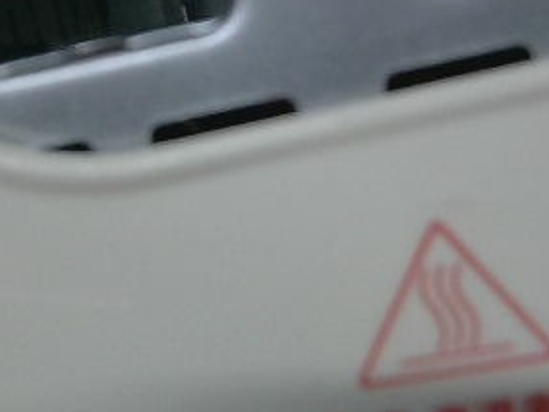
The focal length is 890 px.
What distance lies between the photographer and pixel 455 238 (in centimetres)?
8.0

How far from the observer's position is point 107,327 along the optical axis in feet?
0.269

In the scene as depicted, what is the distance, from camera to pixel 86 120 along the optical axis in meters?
0.083

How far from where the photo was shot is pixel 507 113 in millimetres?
79

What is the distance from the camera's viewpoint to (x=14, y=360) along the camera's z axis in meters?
0.083

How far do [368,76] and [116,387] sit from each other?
37 millimetres

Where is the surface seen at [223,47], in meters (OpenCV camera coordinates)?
(-0.005, -0.015, 0.082)

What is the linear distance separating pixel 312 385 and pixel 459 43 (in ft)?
0.111

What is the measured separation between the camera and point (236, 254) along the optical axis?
0.081 m

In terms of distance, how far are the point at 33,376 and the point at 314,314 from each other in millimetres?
26

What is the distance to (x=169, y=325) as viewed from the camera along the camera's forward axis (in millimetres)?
82

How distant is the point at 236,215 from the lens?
0.263ft

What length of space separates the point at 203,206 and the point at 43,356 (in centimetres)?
2.0

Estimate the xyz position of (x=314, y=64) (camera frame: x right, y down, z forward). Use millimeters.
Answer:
(4, -13, 82)

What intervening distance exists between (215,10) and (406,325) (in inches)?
1.43

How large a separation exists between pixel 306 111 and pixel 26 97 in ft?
0.085

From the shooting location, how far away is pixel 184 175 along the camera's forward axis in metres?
0.080

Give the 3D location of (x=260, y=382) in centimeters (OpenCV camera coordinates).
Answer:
(-0.1, 1.6, 8.2)
